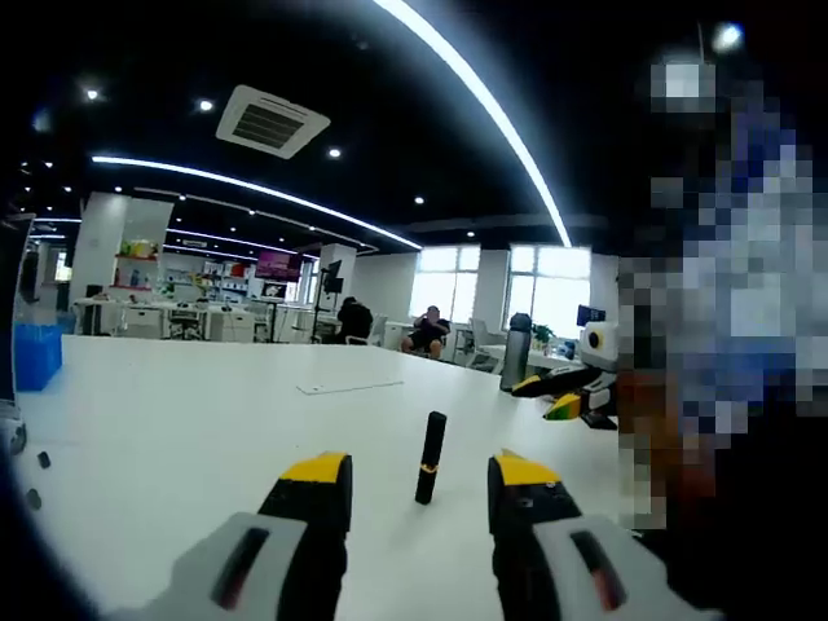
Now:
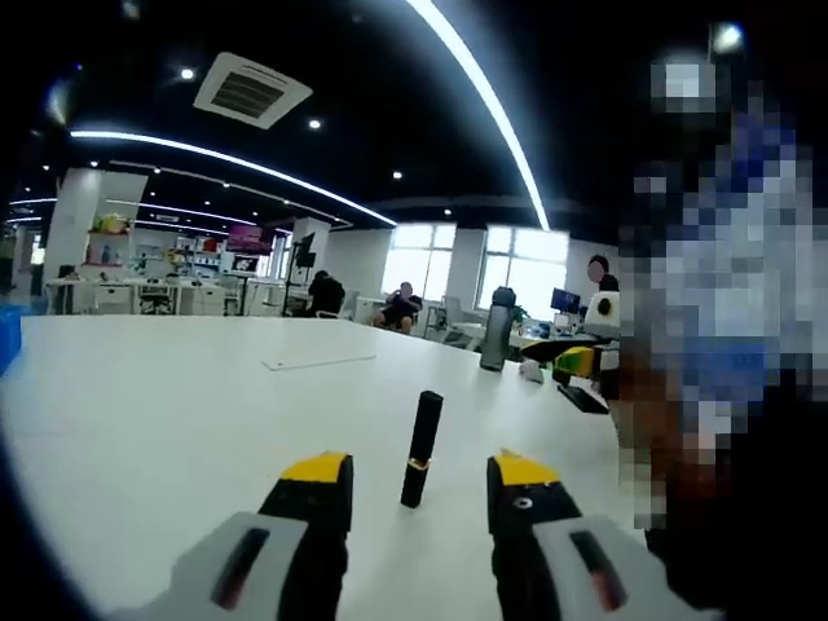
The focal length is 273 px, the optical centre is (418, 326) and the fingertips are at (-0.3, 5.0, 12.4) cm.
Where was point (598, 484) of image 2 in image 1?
[612, 494]
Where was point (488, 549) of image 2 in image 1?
[489, 549]
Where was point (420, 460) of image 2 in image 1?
[430, 465]
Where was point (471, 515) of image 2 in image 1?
[476, 516]
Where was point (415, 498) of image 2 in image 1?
[427, 498]
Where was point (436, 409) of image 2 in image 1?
[441, 426]
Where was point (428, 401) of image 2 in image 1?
[435, 420]
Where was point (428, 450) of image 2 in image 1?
[436, 457]
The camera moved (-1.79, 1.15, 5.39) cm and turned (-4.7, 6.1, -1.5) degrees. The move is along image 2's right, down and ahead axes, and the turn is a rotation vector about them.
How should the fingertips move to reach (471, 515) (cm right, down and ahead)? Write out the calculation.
Match in image 1: (476, 516)
Lens distortion: too large to triangulate
Depth by eye ≈ 18.5 cm
Right of the camera ≈ 4.4 cm
Down from the camera ≈ 15.7 cm
From the fingertips = (right, down, depth) − fingertips = (4.4, 15.7, 18.5) − (-0.3, 5.0, 12.4) = (4.7, 10.7, 6.1) cm
Between the fingers? no
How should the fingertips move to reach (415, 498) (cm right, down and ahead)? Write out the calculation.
Match in image 1: (427, 498)
Lens distortion: too large to triangulate
Depth by eye ≈ 19.0 cm
Right of the camera ≈ -0.2 cm
Down from the camera ≈ 13.9 cm
From the fingertips = (right, down, depth) − fingertips = (-0.2, 13.9, 19.0) − (-0.3, 5.0, 12.4) = (0.1, 8.9, 6.6) cm
Between the fingers? no
